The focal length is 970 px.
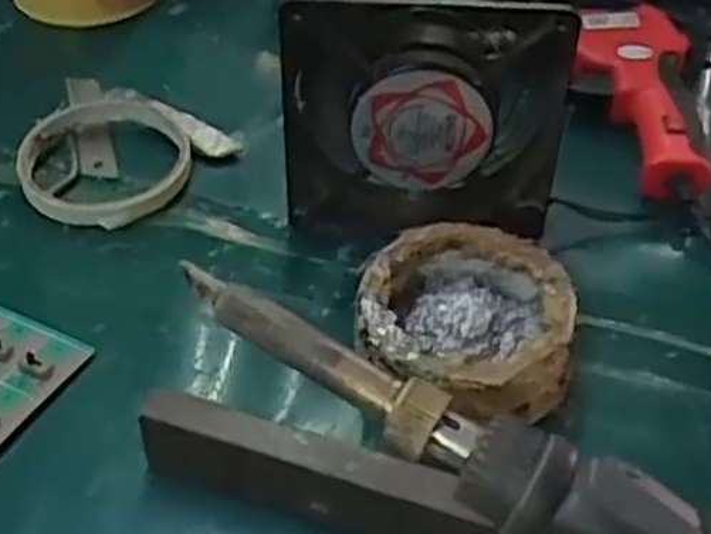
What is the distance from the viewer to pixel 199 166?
48.9 centimetres

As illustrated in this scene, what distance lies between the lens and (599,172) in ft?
1.54

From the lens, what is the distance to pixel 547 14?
1.226 ft

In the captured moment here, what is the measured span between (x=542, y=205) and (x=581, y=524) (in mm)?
285

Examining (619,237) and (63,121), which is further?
(63,121)

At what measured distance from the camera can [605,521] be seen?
0.534ft

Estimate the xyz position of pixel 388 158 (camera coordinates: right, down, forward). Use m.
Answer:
(0.014, -0.048, 0.424)

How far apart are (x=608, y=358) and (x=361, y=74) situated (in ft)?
0.51

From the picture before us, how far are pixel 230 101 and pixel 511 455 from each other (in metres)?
0.40

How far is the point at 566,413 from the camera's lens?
0.37 metres

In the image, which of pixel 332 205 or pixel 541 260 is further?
pixel 332 205

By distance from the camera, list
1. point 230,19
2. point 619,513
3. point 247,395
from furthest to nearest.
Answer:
1. point 230,19
2. point 247,395
3. point 619,513

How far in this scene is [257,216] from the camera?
0.46 meters

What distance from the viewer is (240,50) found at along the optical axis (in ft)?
1.88

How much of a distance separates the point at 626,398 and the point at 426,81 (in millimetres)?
151

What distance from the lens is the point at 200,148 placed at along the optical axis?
49.7 centimetres

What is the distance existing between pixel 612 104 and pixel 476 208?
0.12 meters

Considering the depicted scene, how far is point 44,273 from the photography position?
1.409 ft

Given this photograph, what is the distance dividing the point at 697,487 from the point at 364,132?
196 mm

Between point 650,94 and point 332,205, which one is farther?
point 650,94

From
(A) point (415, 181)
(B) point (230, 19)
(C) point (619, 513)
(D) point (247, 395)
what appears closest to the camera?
(C) point (619, 513)

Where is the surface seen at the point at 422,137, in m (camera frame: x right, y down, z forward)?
(0.029, -0.056, 0.416)

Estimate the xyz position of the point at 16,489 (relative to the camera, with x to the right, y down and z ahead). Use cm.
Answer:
(-12.2, 8.0, 34.9)
